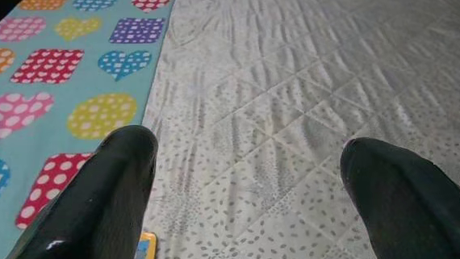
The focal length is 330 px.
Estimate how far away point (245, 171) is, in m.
0.55
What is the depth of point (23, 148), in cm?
58.7
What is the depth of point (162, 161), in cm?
56.3
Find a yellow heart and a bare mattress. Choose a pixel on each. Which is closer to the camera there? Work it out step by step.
Yellow heart: pixel (69, 28), depth ≈ 90.2 cm
Bare mattress: pixel (288, 61), depth ≈ 78.6 cm
Comparison: 78.6 < 90.2
Answer: bare mattress
